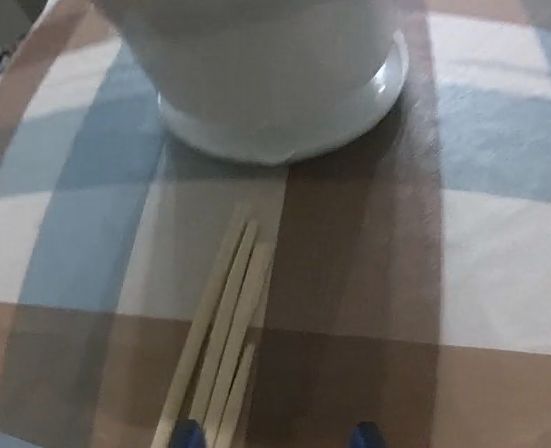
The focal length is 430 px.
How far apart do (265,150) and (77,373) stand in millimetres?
118

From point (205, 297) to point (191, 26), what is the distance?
0.097 m

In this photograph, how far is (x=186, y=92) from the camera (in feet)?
0.495

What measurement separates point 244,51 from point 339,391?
0.374 ft

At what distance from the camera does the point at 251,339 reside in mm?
151

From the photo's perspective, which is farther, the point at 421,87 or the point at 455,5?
the point at 455,5

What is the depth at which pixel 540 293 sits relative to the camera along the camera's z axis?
137 mm

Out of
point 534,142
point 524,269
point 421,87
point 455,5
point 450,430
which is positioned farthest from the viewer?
point 455,5

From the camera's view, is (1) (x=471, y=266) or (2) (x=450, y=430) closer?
(2) (x=450, y=430)

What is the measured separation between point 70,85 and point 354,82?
0.646 feet

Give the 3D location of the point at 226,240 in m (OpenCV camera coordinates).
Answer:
(-0.019, 0.006, 0.172)

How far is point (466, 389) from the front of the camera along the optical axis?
5.02 inches

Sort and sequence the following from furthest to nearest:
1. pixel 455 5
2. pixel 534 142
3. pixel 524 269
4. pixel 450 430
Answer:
pixel 455 5
pixel 534 142
pixel 524 269
pixel 450 430

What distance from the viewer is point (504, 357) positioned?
5.11 inches

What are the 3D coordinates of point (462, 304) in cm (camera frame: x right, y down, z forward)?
(6.6, 2.6, 14.2)

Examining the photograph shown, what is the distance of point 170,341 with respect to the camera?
0.515 ft

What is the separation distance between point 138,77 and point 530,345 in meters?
0.239

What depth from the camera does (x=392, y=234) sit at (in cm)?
16.0

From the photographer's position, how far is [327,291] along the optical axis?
6.06 inches

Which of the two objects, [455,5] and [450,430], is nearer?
[450,430]

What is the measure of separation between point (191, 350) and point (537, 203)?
14.8 centimetres

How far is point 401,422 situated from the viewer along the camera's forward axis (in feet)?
0.416

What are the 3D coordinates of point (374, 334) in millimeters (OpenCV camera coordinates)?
(34, 37, 143)
